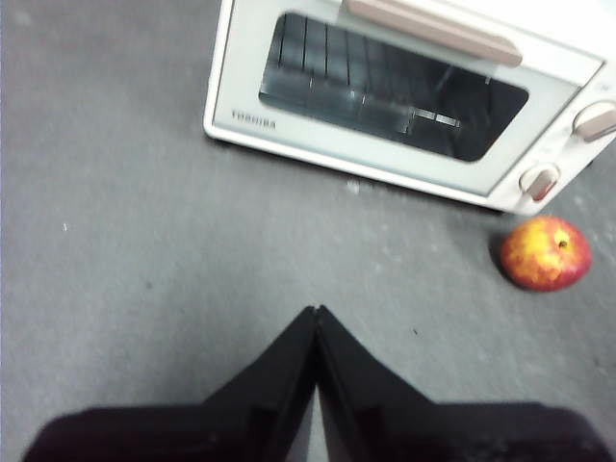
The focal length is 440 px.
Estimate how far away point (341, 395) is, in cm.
8.3
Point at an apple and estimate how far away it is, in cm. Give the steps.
Pixel: (546, 252)
Endpoints: (523, 222), (565, 287)
Span in the image = √((565 - 523)² + (287 - 222)²) = 77 px
Actual span ≈ 7.1 cm
Distance from the camera = focal length × actual span / span in the image = 440 × 7.1 / 77 = 40.6 cm
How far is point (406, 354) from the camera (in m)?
0.36
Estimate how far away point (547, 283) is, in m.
0.42
